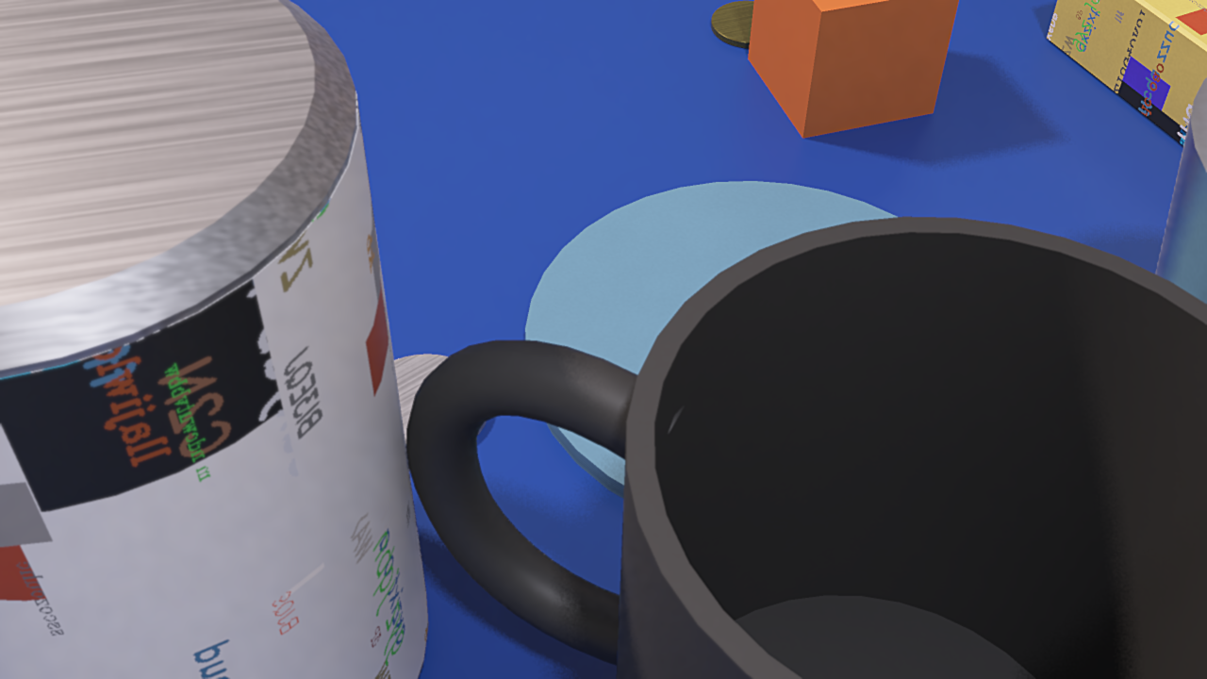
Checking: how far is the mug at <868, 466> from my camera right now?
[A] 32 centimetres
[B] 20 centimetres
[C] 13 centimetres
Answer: [B] 20 centimetres
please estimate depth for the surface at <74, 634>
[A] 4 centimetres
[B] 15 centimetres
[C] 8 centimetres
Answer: [B] 15 centimetres
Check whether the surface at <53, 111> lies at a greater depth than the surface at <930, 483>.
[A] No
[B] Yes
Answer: [A] No
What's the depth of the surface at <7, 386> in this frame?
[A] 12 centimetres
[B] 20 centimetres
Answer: [A] 12 centimetres
